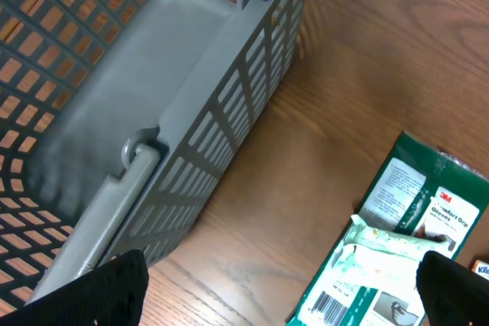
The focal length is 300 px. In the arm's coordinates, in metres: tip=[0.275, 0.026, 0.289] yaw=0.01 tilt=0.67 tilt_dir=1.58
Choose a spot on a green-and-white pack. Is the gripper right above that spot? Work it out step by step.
Green-and-white pack: pixel (426, 199)
Going straight down, the gripper lands at: (277, 238)
Offset right in the image ~ 0.194 m
Offset up in the image ~ 0.051 m
Image right, in the arm's axes = (cos(yaw), sin(yaw)) = (cos(0.01), sin(0.01)) = (1.000, 0.010)
Image up, in the arm's axes = (-sin(yaw), cos(yaw)) = (-0.010, 1.000)
Move = offset right * image right + offset up * image up = 0.194 * (1.000, 0.010) + 0.051 * (-0.010, 1.000) = (0.193, 0.053) m
Target = tip + move = (0.275, 0.026) + (0.193, 0.053) = (0.468, 0.079) m
Length of the move = sqrt(0.193**2 + 0.053**2) = 0.200 m
Lined up (within 0.02 m)? 0.200 >= 0.02, so no
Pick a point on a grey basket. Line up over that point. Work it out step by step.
Grey basket: pixel (130, 144)
Going straight down, the gripper lands at: (277, 238)
Offset right in the image ~ -0.068 m
Offset up in the image ~ 0.050 m
Image right, in the arm's axes = (cos(yaw), sin(yaw)) = (cos(0.01), sin(0.01)) = (1.000, 0.010)
Image up, in the arm's axes = (-sin(yaw), cos(yaw)) = (-0.010, 1.000)
Move = offset right * image right + offset up * image up = -0.068 * (1.000, 0.010) + 0.050 * (-0.010, 1.000) = (-0.069, 0.049) m
Target = tip + move = (0.275, 0.026) + (-0.069, 0.049) = (0.206, 0.075) m
Length of the move = sqrt((-0.069)**2 + 0.049**2) = 0.085 m
Lined up before moving (within 0.02 m)? 0.085 >= 0.02, so no
